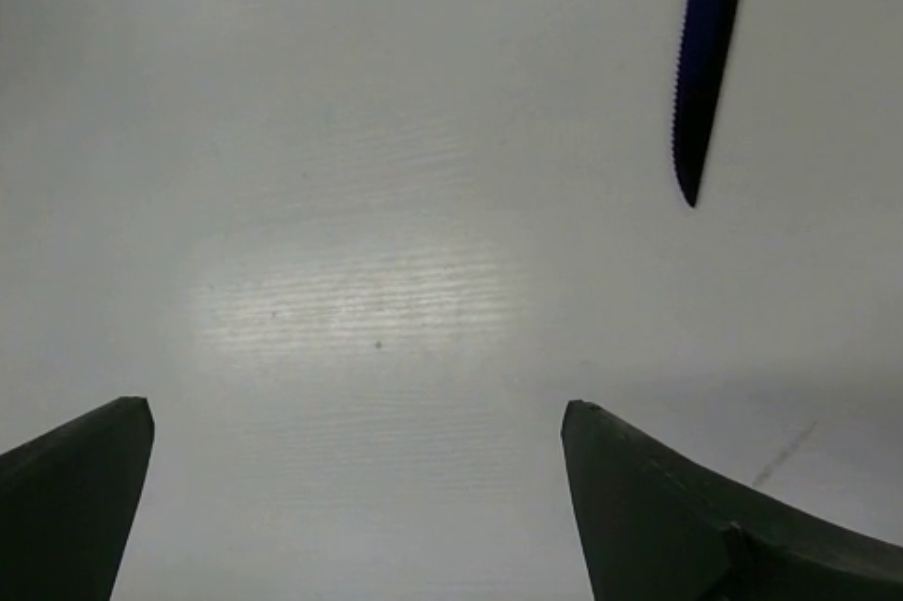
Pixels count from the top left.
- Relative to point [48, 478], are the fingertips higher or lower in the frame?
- Higher
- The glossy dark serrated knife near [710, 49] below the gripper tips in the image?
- No
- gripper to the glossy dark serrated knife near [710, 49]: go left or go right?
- Right
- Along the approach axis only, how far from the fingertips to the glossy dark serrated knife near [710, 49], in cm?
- 20.8 cm
